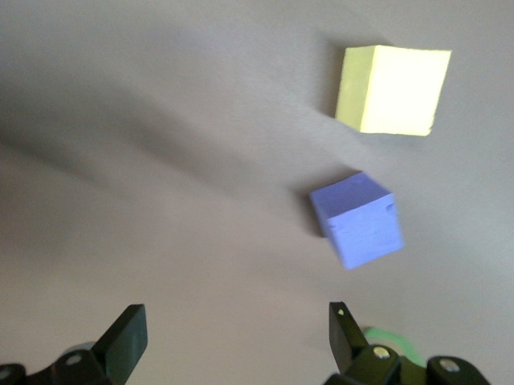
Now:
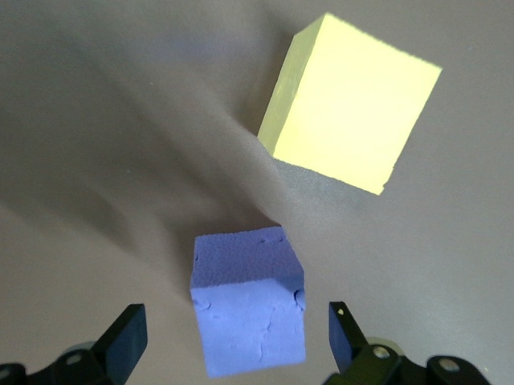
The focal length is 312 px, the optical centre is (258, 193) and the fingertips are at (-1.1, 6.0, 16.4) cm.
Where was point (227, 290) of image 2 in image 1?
[347, 215]
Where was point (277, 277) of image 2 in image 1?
[374, 200]
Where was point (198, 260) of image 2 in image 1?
[320, 204]
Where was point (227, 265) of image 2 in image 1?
[340, 202]
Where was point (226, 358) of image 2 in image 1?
[354, 256]
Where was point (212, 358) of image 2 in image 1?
[346, 257]
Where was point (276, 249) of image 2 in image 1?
[366, 185]
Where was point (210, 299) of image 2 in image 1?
[339, 223]
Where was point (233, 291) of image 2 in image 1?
[351, 215]
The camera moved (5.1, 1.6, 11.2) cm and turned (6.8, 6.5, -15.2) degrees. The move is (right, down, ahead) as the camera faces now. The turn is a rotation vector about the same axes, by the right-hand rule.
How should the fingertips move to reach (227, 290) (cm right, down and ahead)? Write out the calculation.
Match in image 1: (347, 215)
Lens distortion: small
With the camera's turn undone = (347, 215) rotated by (-6.8, -6.5, 15.2) degrees = (298, 269)
Parallax in x = 298 − 227 = 71 px
Pixels from centre = 298 − 258 = 40 px
Depth = (focal length × move right − pixels from centre × move ahead) ÷ parallax = (312 × 5.1 − 40 × 11.2) ÷ 71 = (1591.2 − 448) ÷ 71 = 1143.2 ÷ 71 = 16.1 cm
Right of the camera = (x − centre x) × depth ÷ focal length = (227 − 258) × 16.1 ÷ 312 = -1.6 cm
Down from the camera = (y − centre y) × depth ÷ focal length = (290 − 193) × 16.1 ÷ 312 = 5.0 cm
From the fingertips = (right, down, depth) − fingertips = (-1.6, 5.0, 16.1) − (-1.1, 6.0, 16.4) = (-0.5, -1.0, -0.3) cm
Is that point where the fingertips would close? yes
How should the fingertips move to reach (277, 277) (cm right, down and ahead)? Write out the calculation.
Match in image 1: (374, 200)
Lens distortion: small
With the camera's turn undone = (374, 200) rotated by (-6.8, -6.5, 15.2) degrees = (326, 261)
Parallax in x = 326 − 277 = 49 px
Pixels from centre = 326 − 258 = 68 px
Depth = (focal length × move right − pixels from centre × move ahead) ÷ parallax = (312 × 5.1 − 68 × 11.2) ÷ 49 = (1591.2 − 761.6) ÷ 49 = 829.6 ÷ 49 = 16.9 cm
Right of the camera = (x − centre x) × depth ÷ focal length = (277 − 258) × 16.9 ÷ 312 = 1.0 cm
Down from the camera = (y − centre y) × depth ÷ focal length = (277 − 193) × 16.9 ÷ 312 = 4.5 cm
From the fingertips = (right, down, depth) − fingertips = (1.0, 4.5, 16.9) − (-1.1, 6.0, 16.4) = (2.1, -1.5, 0.5) cm
Is that point where the fingertips would close? maybe
